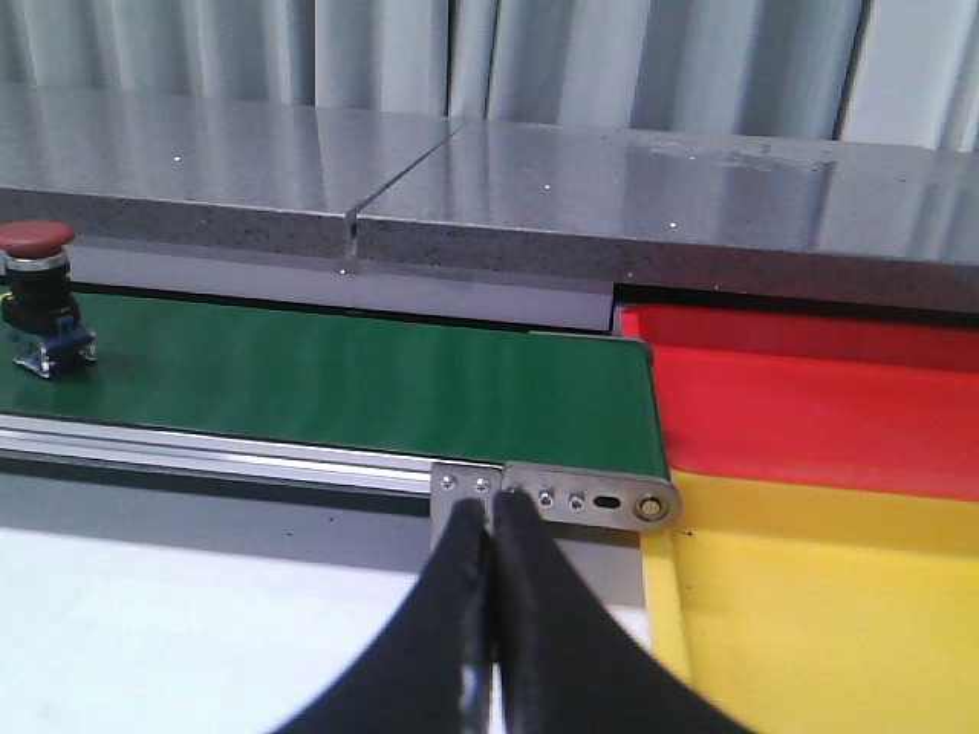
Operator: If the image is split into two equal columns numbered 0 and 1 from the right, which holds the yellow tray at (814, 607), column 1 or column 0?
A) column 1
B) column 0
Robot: B
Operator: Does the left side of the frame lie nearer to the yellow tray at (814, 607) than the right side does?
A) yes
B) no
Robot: B
